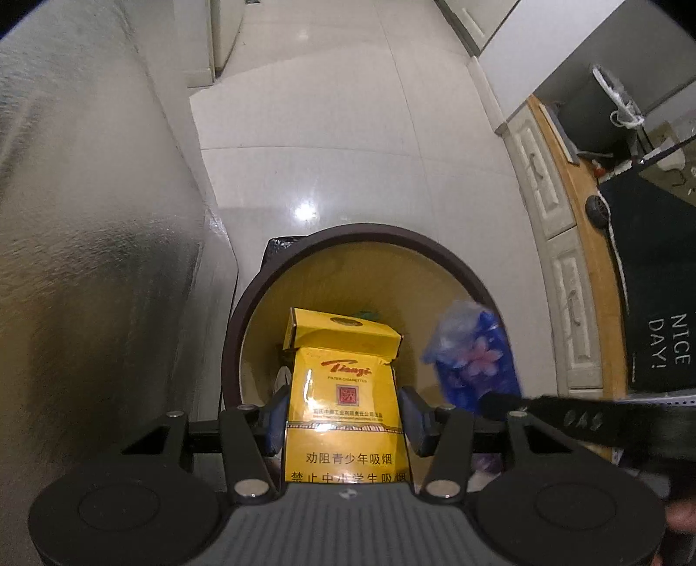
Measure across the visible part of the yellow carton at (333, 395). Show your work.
True size ~ 4.5 cm
Endpoints: (290, 395), (396, 395)
Size in pixels = 396 - 290 = 106 px
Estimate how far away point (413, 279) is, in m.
0.329
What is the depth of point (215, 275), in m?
0.508
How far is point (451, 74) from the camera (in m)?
1.067
